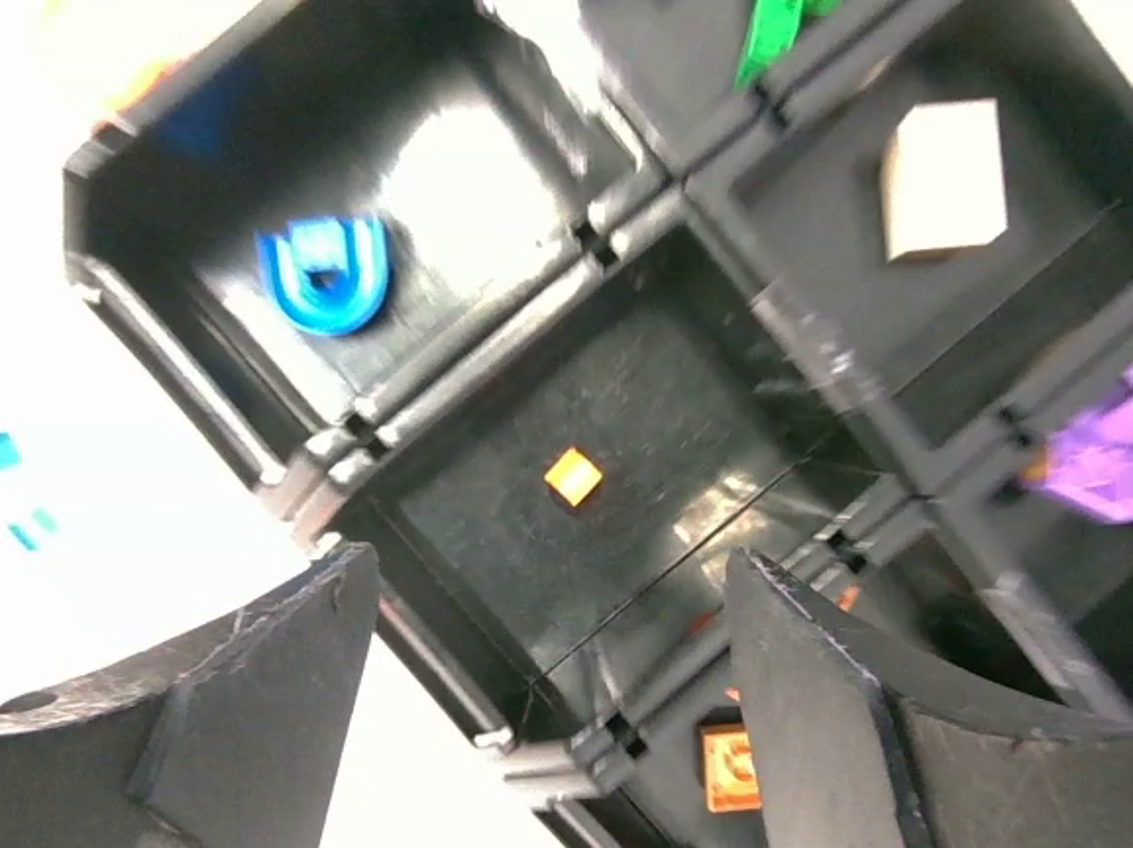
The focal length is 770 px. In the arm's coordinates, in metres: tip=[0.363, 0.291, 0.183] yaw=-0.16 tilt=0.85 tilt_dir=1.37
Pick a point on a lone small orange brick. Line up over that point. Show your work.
Lone small orange brick: pixel (570, 476)
Spot straight below the gripper: (549, 503)
Error right in the image: about 0.007 m
Error up in the image: about 0.011 m
Image right, in the arm's axes = (cos(yaw), sin(yaw)) = (cos(-0.16), sin(-0.16)) = (0.987, -0.159)
Image up, in the arm's axes = (-sin(yaw), cos(yaw)) = (0.159, 0.987)
Move = error right * image right + error up * image up = 0.007 * (0.987, -0.159) + 0.011 * (0.159, 0.987) = (0.009, 0.010) m
New position = tip + move = (0.363, 0.291) + (0.009, 0.010) = (0.372, 0.301) m
Length of the move = sqrt(0.009^2 + 0.010^2) = 0.013 m
Lined up before the move (within 0.02 m)? 0.013 < 0.02, so yes
